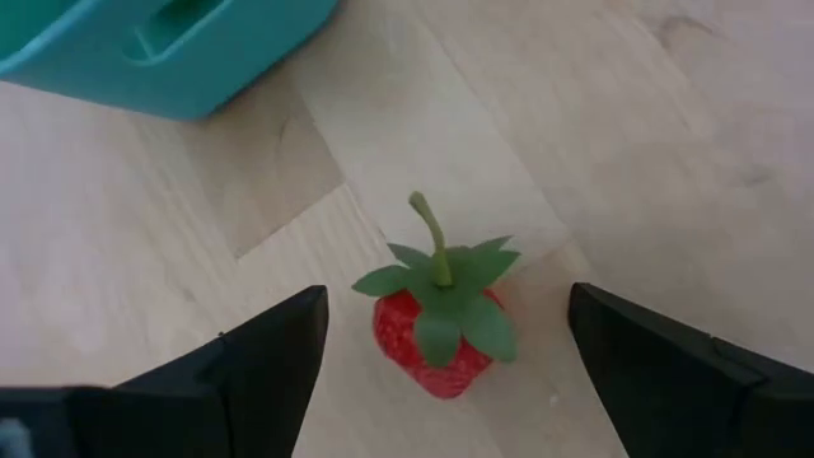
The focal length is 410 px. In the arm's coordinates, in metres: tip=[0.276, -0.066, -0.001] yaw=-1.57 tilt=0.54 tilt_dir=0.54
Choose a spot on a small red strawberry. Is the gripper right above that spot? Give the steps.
Small red strawberry: pixel (441, 326)
Where the gripper would land: (449, 301)
Gap right in the picture ≈ 0.003 m
Gap up in the picture ≈ -0.004 m
Picture right, in the arm's axes = (cos(yaw), sin(yaw)) = (cos(-1.57), sin(-1.57)) = (0.001, -1.000)
Picture up, in the arm's axes = (-sin(yaw), cos(yaw)) = (1.000, 0.001)
Move = gap right × picture right + gap up × picture up = 0.003 × (0.001, -1.000) + (-0.004) × (1.000, 0.001) = (-0.004, -0.003) m
Goal = tip + move = (0.276, -0.066) + (-0.004, -0.003) = (0.272, -0.069) m
Distance to move = √((-0.004)² + (-0.003)²) = 0.005 m
Lined up (within 0.02 m)? 0.005 < 0.02, so yes
